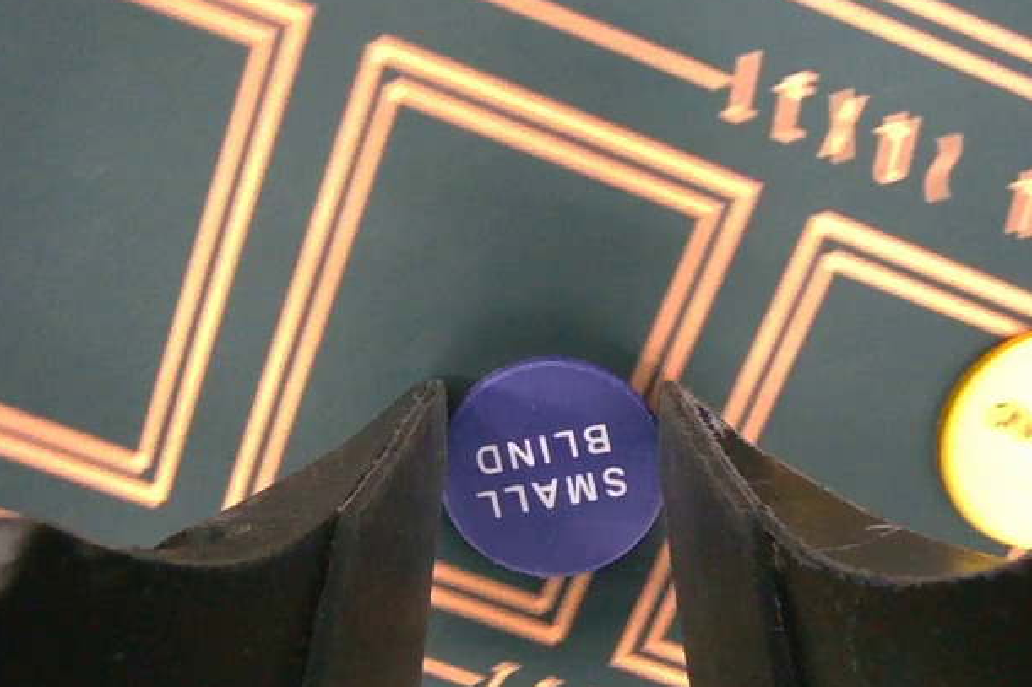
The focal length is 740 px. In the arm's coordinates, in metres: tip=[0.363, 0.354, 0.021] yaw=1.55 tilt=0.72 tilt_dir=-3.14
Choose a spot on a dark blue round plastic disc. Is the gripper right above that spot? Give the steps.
Dark blue round plastic disc: at (553, 444)
Going straight down, the gripper lands at: (549, 440)
Error right in the image ≈ 0.001 m
Error up in the image ≈ 0.000 m
Image right, in the arm's axes = (cos(yaw), sin(yaw)) = (cos(1.55), sin(1.55)) = (0.021, 1.000)
Image up, in the arm's axes = (-sin(yaw), cos(yaw)) = (-1.000, 0.021)
Move = error right · image right + error up · image up = 0.001 · (0.021, 1.000) + 0.000 · (-1.000, 0.021) = (0.000, 0.001) m
New position = tip + move = (0.363, 0.354) + (0.000, 0.001) = (0.363, 0.355) m
Distance to move = √(0.000² + 0.001²) = 0.001 m
Lined up (within 0.02 m)? 0.001 < 0.02, so yes
